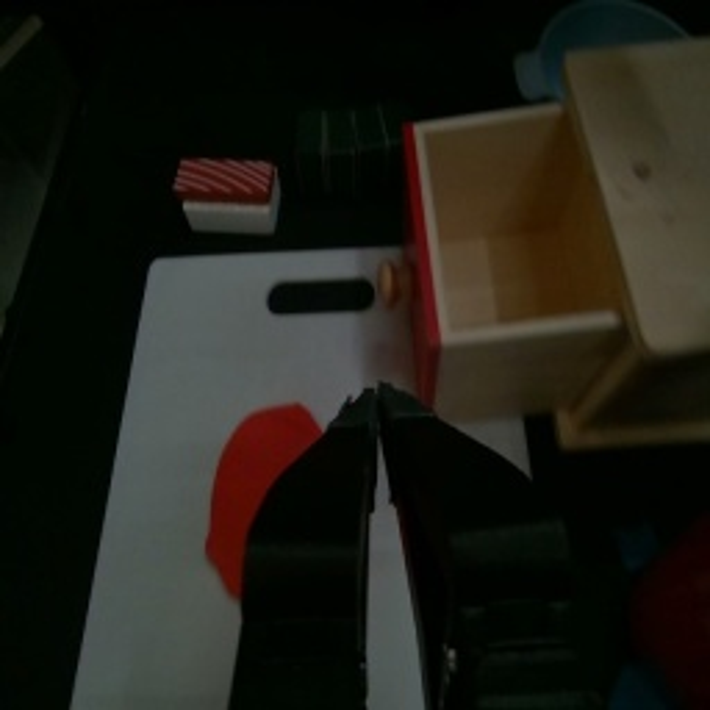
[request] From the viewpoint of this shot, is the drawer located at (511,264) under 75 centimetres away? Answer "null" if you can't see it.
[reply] yes
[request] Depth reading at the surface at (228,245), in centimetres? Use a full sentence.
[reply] Seen from the camera, the surface at (228,245) lies at a depth of 36.3 centimetres.
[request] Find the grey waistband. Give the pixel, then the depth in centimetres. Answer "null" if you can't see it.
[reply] null
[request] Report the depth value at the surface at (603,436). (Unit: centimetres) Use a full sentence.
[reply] The image puts the surface at (603,436) at a depth of 28.6 centimetres.
